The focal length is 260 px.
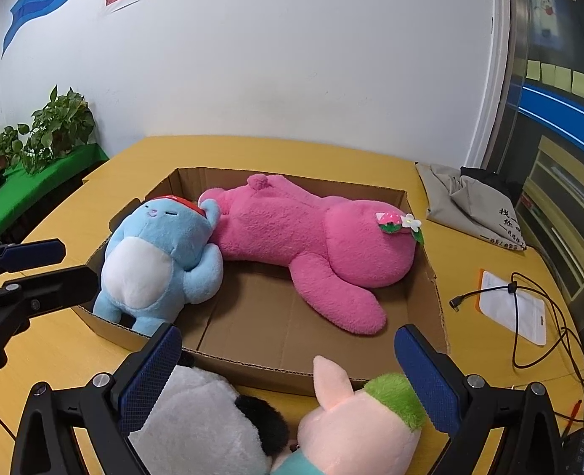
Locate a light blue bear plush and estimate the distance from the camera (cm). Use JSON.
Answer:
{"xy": [157, 254], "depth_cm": 26.9}

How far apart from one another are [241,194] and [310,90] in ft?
1.969

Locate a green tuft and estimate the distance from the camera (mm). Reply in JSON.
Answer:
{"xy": [396, 396], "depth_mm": 149}

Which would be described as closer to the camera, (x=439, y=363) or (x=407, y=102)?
(x=439, y=363)

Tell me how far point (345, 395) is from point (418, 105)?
87.3 centimetres

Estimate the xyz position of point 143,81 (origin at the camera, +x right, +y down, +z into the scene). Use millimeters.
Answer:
(-594, -642, 777)

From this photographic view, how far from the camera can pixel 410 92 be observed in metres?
0.690

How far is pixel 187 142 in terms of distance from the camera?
2.807 ft

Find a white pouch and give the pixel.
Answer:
(509, 308)

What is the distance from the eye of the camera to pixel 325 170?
0.687 meters

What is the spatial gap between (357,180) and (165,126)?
2.618 ft

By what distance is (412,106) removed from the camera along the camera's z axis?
720mm

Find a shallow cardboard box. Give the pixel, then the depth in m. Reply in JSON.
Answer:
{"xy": [274, 370], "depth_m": 0.197}

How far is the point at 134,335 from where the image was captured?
0.207 m

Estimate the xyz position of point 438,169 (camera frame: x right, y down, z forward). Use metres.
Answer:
(0.461, -0.218, 0.704)

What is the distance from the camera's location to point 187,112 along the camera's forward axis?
86.0cm

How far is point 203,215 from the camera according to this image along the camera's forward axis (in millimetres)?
330

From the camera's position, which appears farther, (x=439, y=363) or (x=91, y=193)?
(x=91, y=193)

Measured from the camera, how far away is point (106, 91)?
31.59 inches

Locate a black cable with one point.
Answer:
[535, 317]

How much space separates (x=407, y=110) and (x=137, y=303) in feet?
2.943

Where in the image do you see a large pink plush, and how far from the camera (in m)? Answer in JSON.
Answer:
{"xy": [316, 241], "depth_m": 0.325}

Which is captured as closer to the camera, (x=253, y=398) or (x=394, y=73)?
(x=253, y=398)
